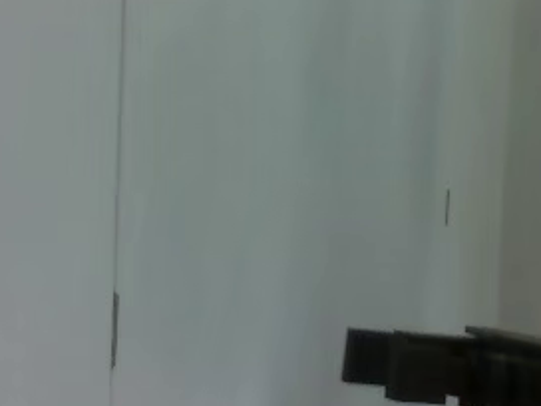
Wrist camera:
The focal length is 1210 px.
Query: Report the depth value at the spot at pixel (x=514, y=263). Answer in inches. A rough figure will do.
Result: approximately 69 in
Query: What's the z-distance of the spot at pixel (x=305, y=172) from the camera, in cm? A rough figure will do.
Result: approximately 96 cm
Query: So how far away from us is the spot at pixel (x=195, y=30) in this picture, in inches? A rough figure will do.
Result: approximately 30 in
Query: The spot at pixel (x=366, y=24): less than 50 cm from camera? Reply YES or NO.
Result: NO
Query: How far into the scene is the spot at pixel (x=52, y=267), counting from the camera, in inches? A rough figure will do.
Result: approximately 25 in
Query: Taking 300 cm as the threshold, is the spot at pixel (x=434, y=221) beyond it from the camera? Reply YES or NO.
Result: NO
